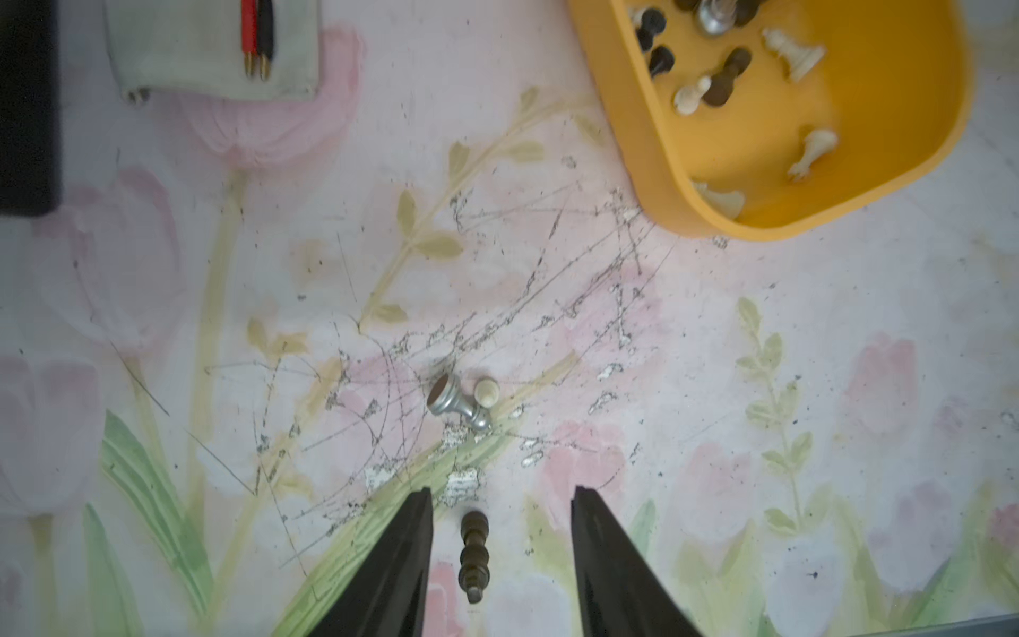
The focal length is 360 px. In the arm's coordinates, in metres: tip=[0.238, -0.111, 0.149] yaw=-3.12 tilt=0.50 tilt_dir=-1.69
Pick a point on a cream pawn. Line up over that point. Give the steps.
Cream pawn: pixel (485, 392)
Going straight down, the gripper lands at: (488, 401)
Offset right in the image ≈ -0.002 m
Offset up in the image ≈ 0.005 m
Image right, in the arm's axes = (cos(yaw), sin(yaw)) = (cos(-3.12), sin(-3.12)) = (-1.000, -0.022)
Image up, in the arm's axes = (-sin(yaw), cos(yaw)) = (0.022, -1.000)
Move = offset right × image right + offset up × image up = -0.002 × (-1.000, -0.022) + 0.005 × (0.022, -1.000) = (0.002, -0.005) m
New position = tip + move = (0.238, -0.111) + (0.002, -0.005) = (0.240, -0.116) m
Length of the move = √(0.002² + (-0.005)²) = 0.005 m
Lined up before the move (within 0.02 m)? 0.005 < 0.02, so yes
